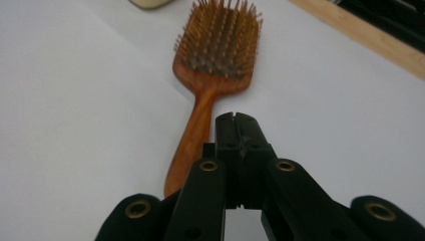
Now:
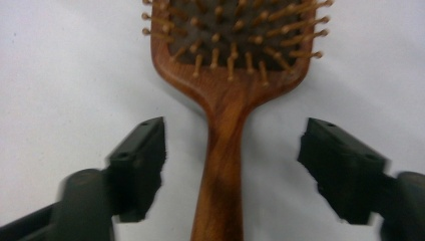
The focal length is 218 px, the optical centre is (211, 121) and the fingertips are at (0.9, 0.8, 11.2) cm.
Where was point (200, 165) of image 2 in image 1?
[188, 116]
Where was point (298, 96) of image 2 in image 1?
[246, 102]
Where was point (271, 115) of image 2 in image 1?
[230, 107]
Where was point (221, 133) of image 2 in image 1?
[202, 100]
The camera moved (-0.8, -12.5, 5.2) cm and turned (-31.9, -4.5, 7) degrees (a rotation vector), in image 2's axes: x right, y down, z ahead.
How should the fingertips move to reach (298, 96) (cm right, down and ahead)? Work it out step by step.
Same point in image 1: (246, 102)
Lens distortion: small
With the camera's turn undone = (246, 102) rotated by (31.9, 4.5, -7) degrees = (263, -51)
Parallax in y = -51 - 96 = -147 px
Pixels from centre = -51 - 121 = -172 px
Depth = (focal length × move down - pixels from centre × move ahead) / parallax = (218 × (-12.5) - (-172) × 5.2) / (-147) = (-2725 - (-894.4)) / (-147) = -1830.6 / (-147) = 12.5 cm
Right of the camera = (x - centre x) × depth / focal length = (298 - 211) × 12.5 / 218 = 5.0 cm
Down from the camera = (y - centre y) × depth / focal length = (96 - 121) × 12.5 / 218 = -1.4 cm
From the fingertips = (right, down, depth) - fingertips = (5.0, -1.4, 12.5) - (0.9, 0.8, 11.2) = (4.1, -2.2, 1.3) cm
Between the fingers? no
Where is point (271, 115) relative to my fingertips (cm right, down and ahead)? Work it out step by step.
Same point in image 1: (230, 107)
Lens distortion: small
With the camera's turn undone = (230, 107) rotated by (31.9, 4.5, -7) degrees = (243, -40)
Parallax in y = -40 - 115 = -155 px
Pixels from centre = -40 - 121 = -161 px
Depth = (focal length × move down - pixels from centre × move ahead) / parallax = (218 × (-12.5) - (-161) × 5.2) / (-155) = (-2725 - (-837.2)) / (-155) = -1887.8 / (-155) = 12.2 cm
Right of the camera = (x - centre x) × depth / focal length = (271 - 211) × 12.2 / 218 = 3.4 cm
Down from the camera = (y - centre y) × depth / focal length = (115 - 121) × 12.2 / 218 = -0.3 cm
From the fingertips = (right, down, depth) - fingertips = (3.4, -0.3, 12.2) - (0.9, 0.8, 11.2) = (2.5, -1.1, 1.0) cm
Between the fingers? maybe
